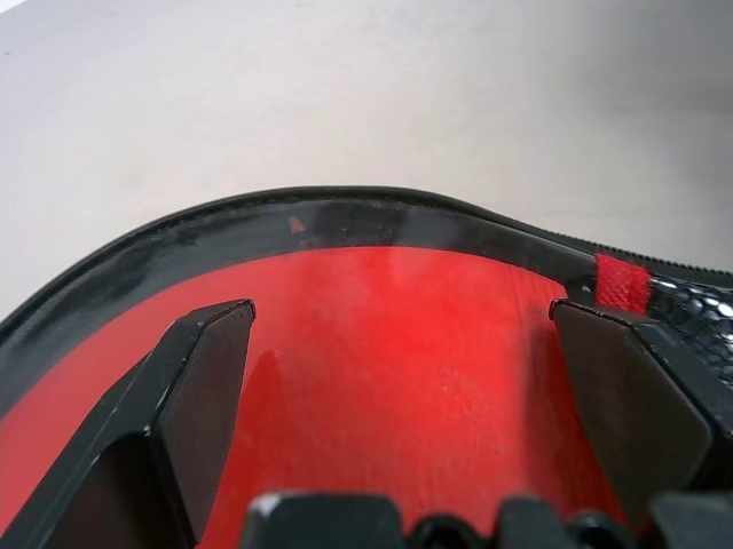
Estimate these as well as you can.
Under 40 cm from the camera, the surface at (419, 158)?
Yes

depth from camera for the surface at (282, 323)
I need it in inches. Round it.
The surface at (282, 323) sits about 5 in away.

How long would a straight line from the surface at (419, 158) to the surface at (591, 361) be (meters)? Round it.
Roughly 0.12 m in a straight line.

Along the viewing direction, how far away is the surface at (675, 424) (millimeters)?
It's about 64 mm away.

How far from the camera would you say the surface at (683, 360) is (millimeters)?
Close to 67 mm.

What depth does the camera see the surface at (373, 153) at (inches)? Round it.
The camera is 7 in from the surface at (373, 153).

